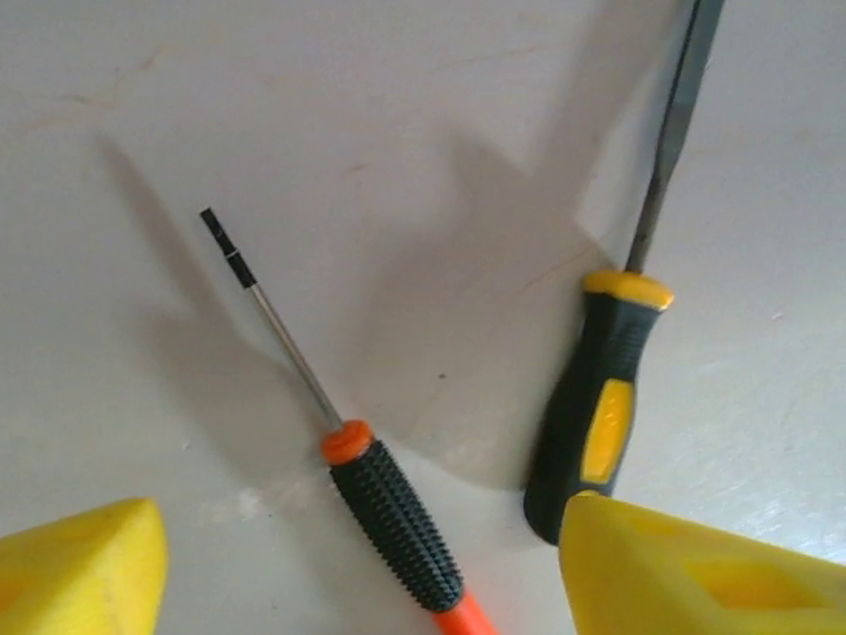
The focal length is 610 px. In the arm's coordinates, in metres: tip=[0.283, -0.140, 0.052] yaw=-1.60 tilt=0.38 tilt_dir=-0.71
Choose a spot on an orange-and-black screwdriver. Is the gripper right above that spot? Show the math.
Orange-and-black screwdriver: at (394, 516)
Going straight down, the gripper lands at: (327, 459)
Gap right in the image ≈ 0.012 m
Gap up in the image ≈ -0.014 m
Image right, in the arm's axes = (cos(yaw), sin(yaw)) = (cos(-1.60), sin(-1.60)) = (-0.029, -1.000)
Image up, in the arm's axes = (-sin(yaw), cos(yaw)) = (1.000, -0.029)
Move = gap right × image right + gap up × image up = 0.012 × (-0.029, -1.000) + (-0.014) × (1.000, -0.029) = (-0.014, -0.012) m
Goal = tip + move = (0.283, -0.140) + (-0.014, -0.012) = (0.269, -0.152) m
Length of the move = √((-0.014)² + (-0.012)²) = 0.018 m
Lined up (within 0.02 m)? 0.018 < 0.02, so yes
